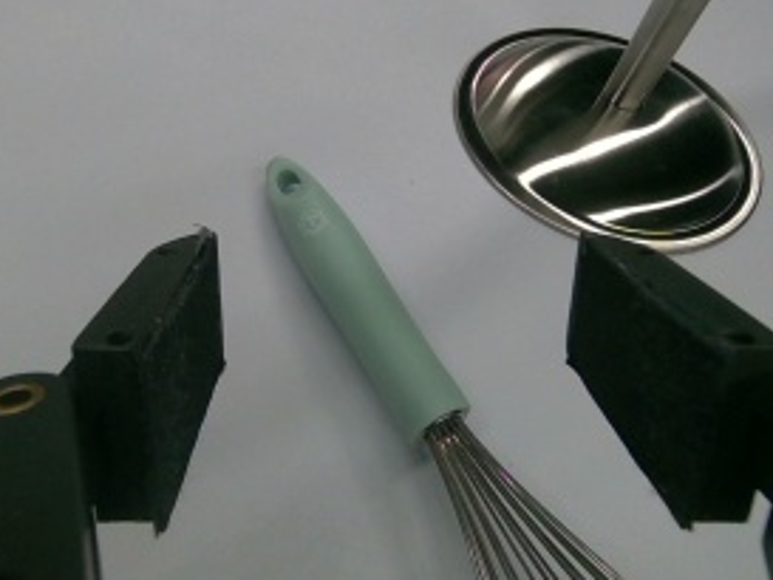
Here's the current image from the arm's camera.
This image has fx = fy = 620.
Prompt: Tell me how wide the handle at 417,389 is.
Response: About 2.1 cm

